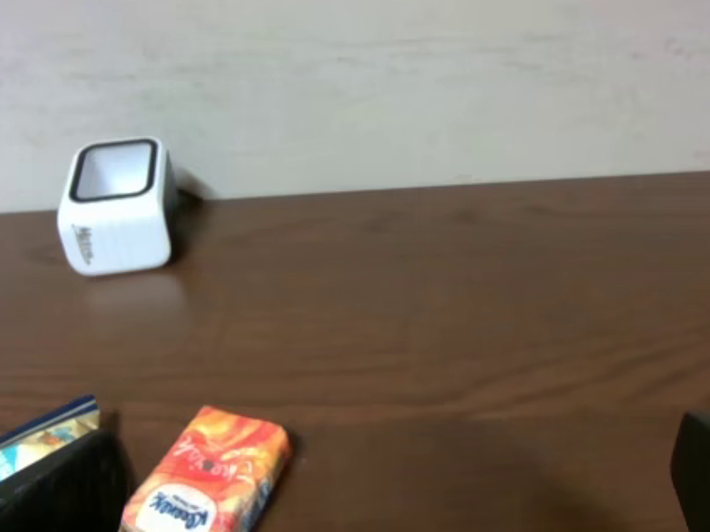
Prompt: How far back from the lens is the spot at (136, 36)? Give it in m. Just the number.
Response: 0.536

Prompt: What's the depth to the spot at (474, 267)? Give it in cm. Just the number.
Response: 45.3

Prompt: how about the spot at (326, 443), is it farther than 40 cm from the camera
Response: No.

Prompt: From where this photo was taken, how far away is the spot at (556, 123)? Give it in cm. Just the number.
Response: 56.2

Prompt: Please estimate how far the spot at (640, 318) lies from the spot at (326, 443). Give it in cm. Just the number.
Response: 23.9

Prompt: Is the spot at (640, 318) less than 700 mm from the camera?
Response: Yes.

